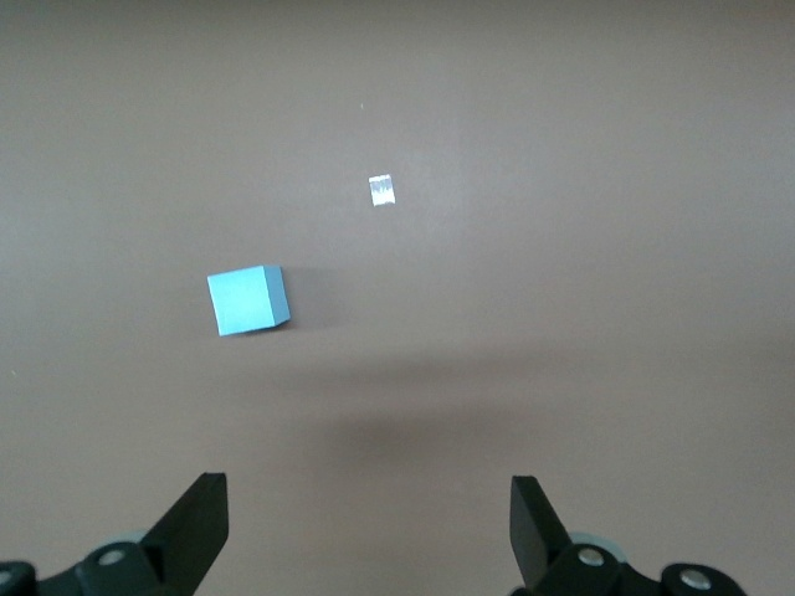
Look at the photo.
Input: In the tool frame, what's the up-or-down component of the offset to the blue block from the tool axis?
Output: 37 millimetres up relative to the gripper axis.
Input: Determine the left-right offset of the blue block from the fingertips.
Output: 145 millimetres to the left, roughly.
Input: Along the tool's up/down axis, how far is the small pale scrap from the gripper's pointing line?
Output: Shift 156 millimetres up to line up.
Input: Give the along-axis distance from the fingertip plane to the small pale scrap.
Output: I'd say 384 millimetres.
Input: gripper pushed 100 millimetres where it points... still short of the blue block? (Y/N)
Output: Y
